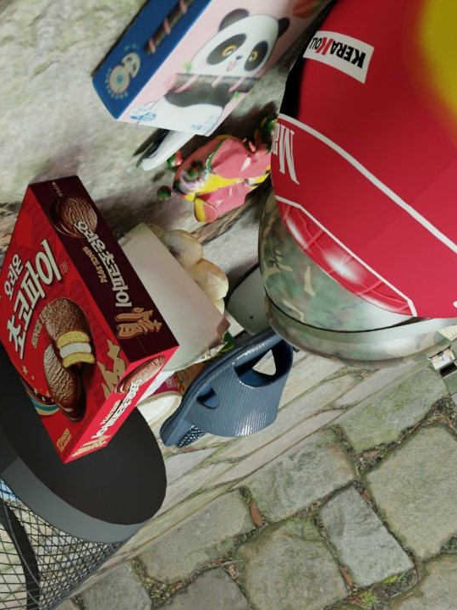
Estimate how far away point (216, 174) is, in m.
0.53
